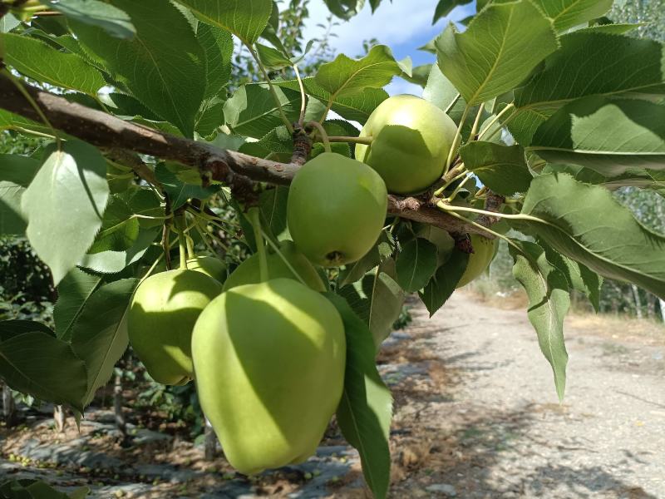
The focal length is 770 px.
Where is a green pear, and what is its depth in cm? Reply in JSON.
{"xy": [268, 372], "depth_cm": 33.7}
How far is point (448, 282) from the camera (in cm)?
56.2
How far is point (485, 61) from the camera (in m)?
0.429
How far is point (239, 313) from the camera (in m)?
0.344
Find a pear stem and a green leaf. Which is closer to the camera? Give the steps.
Pear stem: pixel (258, 242), depth ≈ 38.8 cm
Green leaf: pixel (545, 305), depth ≈ 51.9 cm
Compare the depths: 38.8 < 51.9
Answer: pear stem
